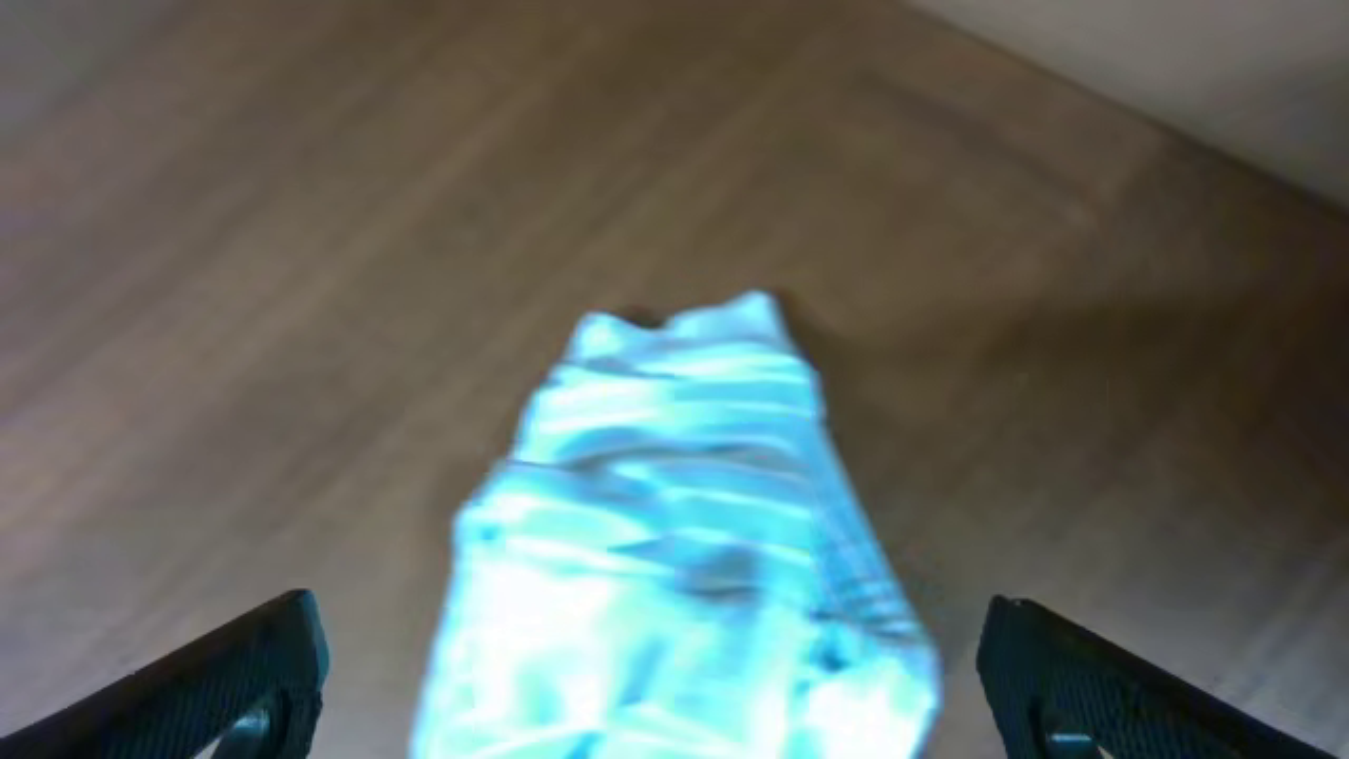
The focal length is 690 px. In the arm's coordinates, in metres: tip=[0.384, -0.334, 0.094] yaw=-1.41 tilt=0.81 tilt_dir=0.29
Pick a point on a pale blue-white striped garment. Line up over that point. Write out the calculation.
Pale blue-white striped garment: pixel (681, 623)
Where the gripper would land: (698, 633)
Gap right in the image ~ -0.004 m
Gap up in the image ~ 0.002 m
Image right, in the arm's axes = (cos(yaw), sin(yaw)) = (cos(-1.41), sin(-1.41)) = (0.160, -0.987)
Image up, in the arm's axes = (-sin(yaw), cos(yaw)) = (0.987, 0.160)
Move = gap right * image right + gap up * image up = -0.004 * (0.160, -0.987) + 0.002 * (0.987, 0.160) = (0.001, 0.004) m
Goal = tip + move = (0.384, -0.334) + (0.001, 0.004) = (0.385, -0.330) m
Length of the move = sqrt(0.001**2 + 0.004**2) = 0.004 m
Lined up before the move (within 0.02 m)? 0.004 < 0.02, so yes
